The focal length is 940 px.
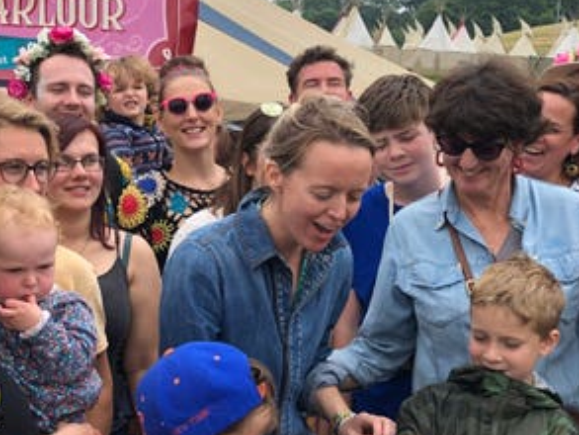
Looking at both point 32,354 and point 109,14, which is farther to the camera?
point 109,14

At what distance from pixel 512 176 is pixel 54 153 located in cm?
152

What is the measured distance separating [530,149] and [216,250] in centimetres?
163

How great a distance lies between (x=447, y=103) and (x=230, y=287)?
2.95 ft

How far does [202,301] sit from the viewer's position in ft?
9.18

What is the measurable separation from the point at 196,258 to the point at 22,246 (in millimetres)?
569

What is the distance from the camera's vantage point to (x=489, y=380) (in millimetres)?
2803

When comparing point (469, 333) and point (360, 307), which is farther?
point (360, 307)

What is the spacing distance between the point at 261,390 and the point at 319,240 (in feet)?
1.65

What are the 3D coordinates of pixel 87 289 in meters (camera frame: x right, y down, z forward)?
(-0.63, 0.23, 2.92)

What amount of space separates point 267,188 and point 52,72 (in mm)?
1873

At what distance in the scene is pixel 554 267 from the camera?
9.93ft

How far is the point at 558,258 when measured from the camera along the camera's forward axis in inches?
120

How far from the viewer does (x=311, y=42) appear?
12.5 metres

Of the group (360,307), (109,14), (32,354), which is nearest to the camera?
(32,354)

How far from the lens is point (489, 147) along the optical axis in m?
2.99

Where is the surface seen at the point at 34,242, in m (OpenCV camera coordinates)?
(-0.68, 0.07, 2.47)

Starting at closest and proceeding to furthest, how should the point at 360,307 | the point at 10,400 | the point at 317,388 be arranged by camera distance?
the point at 10,400 < the point at 317,388 < the point at 360,307

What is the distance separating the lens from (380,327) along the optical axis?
3142 millimetres

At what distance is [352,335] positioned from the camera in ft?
11.7

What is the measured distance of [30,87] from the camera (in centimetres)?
471

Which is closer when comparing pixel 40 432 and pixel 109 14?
pixel 40 432

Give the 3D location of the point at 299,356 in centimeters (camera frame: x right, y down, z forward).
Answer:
(3, 43, 295)
